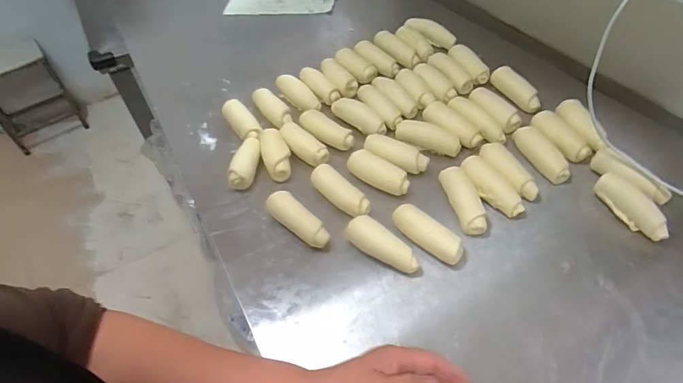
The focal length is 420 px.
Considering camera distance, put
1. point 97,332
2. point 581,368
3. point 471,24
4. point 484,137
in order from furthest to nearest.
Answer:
point 471,24 > point 484,137 > point 581,368 > point 97,332

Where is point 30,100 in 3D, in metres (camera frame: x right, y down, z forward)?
(-1.421, -0.416, 1.910)

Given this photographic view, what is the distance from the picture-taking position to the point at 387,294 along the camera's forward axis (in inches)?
18.66

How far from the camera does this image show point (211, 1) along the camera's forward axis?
103.1cm

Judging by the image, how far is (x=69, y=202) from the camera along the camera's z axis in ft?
6.100

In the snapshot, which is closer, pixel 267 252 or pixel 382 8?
pixel 267 252

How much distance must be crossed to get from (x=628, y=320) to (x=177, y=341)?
17.34 inches

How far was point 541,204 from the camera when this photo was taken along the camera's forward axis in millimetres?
555

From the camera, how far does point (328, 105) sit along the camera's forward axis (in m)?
0.693

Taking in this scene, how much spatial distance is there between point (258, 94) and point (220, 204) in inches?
8.70

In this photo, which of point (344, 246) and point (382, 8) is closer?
point (344, 246)

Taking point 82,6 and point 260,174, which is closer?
point 260,174

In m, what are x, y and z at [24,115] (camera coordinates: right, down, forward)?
(-1.556, -0.375, 2.046)

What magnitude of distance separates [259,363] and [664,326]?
0.409 metres

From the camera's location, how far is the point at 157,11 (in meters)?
1.061

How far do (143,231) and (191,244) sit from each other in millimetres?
240

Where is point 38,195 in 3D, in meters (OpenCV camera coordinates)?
(-1.392, 0.020, 1.916)

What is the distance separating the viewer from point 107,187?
185.5 centimetres

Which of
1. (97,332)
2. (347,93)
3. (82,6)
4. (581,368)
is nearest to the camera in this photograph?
(97,332)

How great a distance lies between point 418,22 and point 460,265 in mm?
538

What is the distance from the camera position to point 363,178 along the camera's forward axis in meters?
0.584

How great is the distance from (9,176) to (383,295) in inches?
87.66

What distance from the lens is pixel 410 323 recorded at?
1.478 feet
